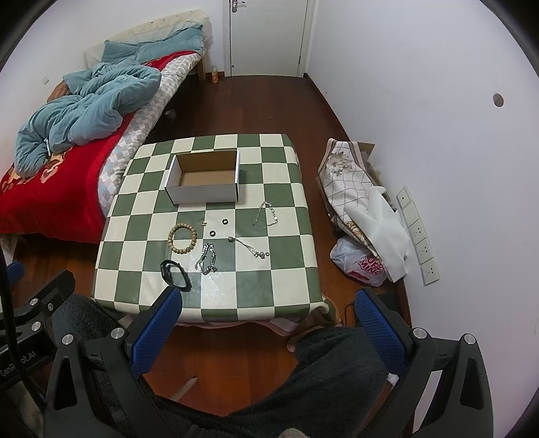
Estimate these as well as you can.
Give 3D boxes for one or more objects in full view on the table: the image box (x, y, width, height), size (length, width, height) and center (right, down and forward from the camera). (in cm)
white cardboard box: [165, 150, 75, 55]; [19.0, 14.2, 6.9]; [-17.3, -11.1, 52.0] cm

